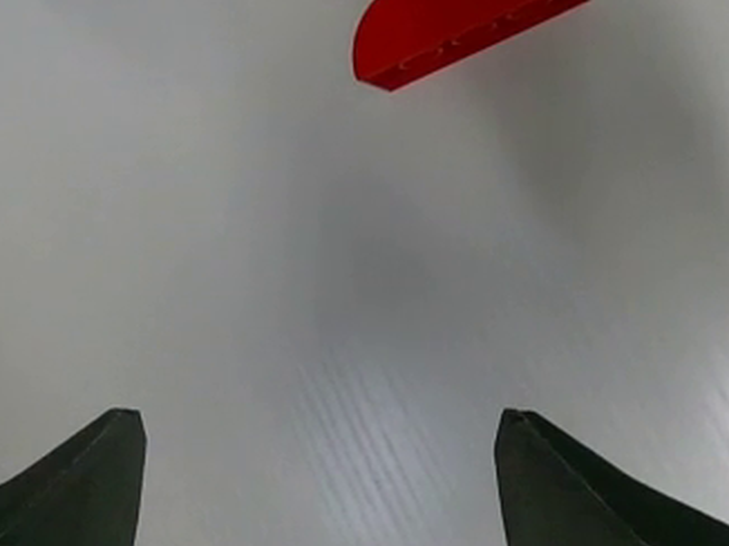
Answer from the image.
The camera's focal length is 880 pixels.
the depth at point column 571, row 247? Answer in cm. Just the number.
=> 25.6
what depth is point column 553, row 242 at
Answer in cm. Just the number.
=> 25.7
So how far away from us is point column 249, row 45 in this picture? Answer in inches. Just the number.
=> 11.0
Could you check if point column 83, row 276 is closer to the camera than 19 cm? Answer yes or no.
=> no
